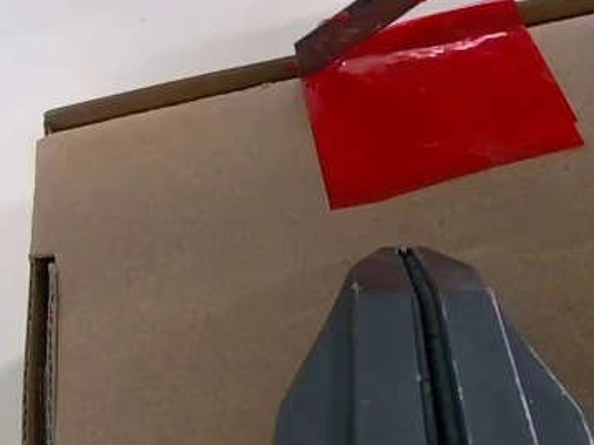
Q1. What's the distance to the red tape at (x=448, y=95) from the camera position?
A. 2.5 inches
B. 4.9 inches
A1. B.

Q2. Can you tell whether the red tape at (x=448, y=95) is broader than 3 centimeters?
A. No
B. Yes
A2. B.

